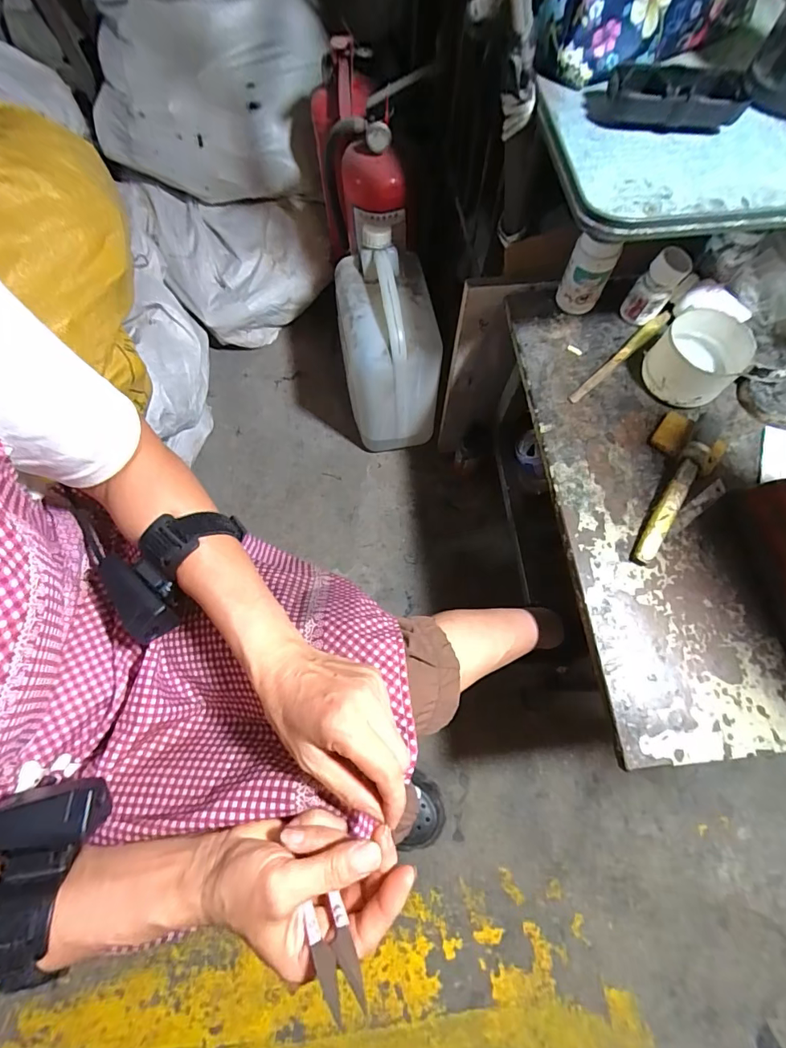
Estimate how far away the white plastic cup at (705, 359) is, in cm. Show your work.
Endpoints: (655, 399), (735, 319)
True size ≈ 12.8 cm
Size in pixels = √((735 - 655)² + (399 - 319)²) = 113 px
Focal length ≈ 450 px
Depth = focal length · true size / size in pixels = 450 · 12.8 / 113 = 51.0 cm
